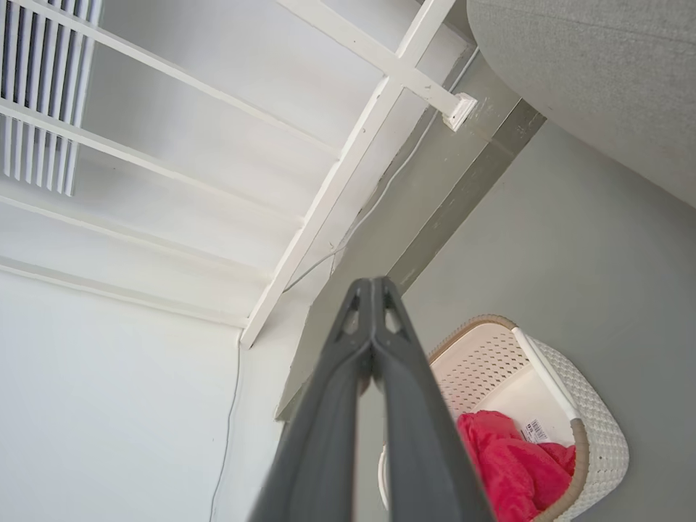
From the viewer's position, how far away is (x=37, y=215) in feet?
2.893

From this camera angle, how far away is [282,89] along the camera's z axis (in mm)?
910

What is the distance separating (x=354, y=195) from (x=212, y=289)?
510mm

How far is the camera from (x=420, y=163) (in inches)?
33.37

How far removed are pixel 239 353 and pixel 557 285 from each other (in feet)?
2.937

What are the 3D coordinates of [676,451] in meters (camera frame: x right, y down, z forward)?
(0.336, 0.195, 0.340)

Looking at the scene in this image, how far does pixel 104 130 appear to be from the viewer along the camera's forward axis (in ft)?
2.987

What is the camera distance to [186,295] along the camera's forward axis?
3.372 feet

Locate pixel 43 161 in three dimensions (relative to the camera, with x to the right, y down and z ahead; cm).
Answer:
(-64.3, -21.0, 74.7)

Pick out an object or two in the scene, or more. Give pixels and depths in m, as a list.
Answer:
- barcode sticker [536,430]: 0.467 m

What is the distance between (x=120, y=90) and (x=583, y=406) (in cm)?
109.7

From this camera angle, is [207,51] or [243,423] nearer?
[207,51]

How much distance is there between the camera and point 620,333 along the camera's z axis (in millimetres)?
422

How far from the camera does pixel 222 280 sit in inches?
42.36

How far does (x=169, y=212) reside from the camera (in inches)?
40.82

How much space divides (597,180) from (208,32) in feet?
2.820

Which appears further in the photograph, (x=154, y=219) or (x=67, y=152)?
(x=154, y=219)

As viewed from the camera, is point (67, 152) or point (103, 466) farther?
point (103, 466)
